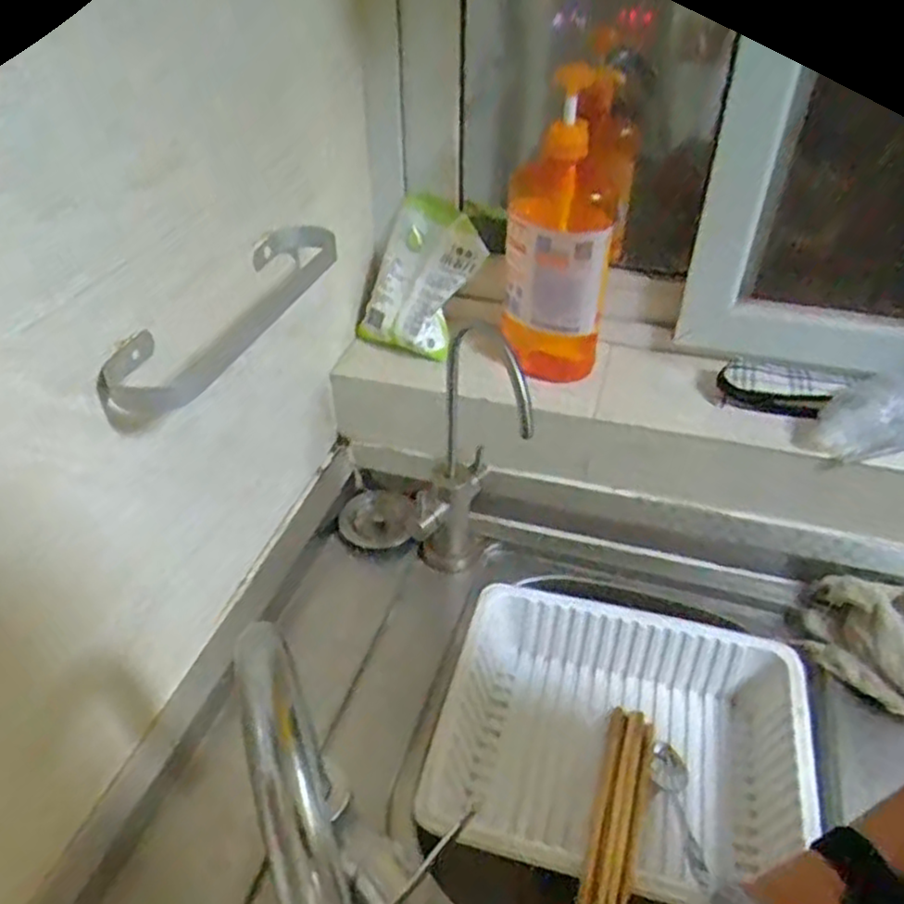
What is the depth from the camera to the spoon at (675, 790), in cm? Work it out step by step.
Edges: (667, 742), (701, 891)
True span across the line of sight: about 12.4 cm
Span in the image = sqrt((701 - 667)^2 + (891 - 742)^2) = 153 px
Focal length: about 730 px
Depth = focal length * true span / span in the image = 730 * 12.4 / 153 = 59.2 cm
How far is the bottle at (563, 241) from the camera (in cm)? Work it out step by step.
Edges: (570, 63), (551, 382)
True span across the line of sight: about 29.9 cm
Span in the image = sqrt((570 - 551)^2 + (382 - 63)^2) = 320 px
Depth = focal length * true span / span in the image = 730 * 29.9 / 320 = 68.2 cm
